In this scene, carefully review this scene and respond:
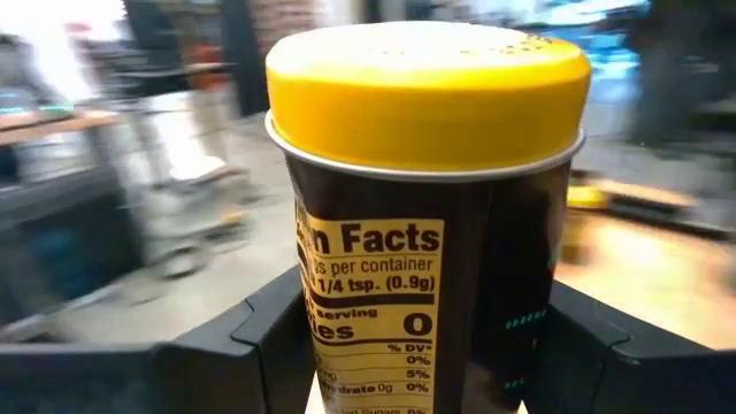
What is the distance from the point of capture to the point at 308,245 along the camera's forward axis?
0.212 feet

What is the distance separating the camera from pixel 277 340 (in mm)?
66

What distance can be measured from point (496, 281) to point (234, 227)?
102.37 inches

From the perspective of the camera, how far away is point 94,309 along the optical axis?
1.81 m

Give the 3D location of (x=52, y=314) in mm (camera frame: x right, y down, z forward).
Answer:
(-1557, 505, 1799)

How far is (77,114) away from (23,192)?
475mm

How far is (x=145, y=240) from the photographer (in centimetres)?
209.8

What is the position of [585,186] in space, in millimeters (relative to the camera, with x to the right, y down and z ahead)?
(315, -35, 543)

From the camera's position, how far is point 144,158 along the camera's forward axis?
2.89 meters

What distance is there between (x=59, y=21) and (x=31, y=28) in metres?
0.16

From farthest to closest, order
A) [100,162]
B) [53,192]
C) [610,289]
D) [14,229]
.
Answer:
[100,162] > [53,192] > [14,229] > [610,289]

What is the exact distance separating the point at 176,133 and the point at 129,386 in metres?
3.92

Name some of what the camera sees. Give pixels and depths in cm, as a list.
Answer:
- yellow lid [426,79]: 4.9 cm

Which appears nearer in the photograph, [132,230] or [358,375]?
[358,375]

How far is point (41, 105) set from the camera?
2.06 m

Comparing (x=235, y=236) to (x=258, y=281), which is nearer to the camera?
(x=258, y=281)

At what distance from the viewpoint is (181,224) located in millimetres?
2507

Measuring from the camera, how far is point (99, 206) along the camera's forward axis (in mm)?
1894
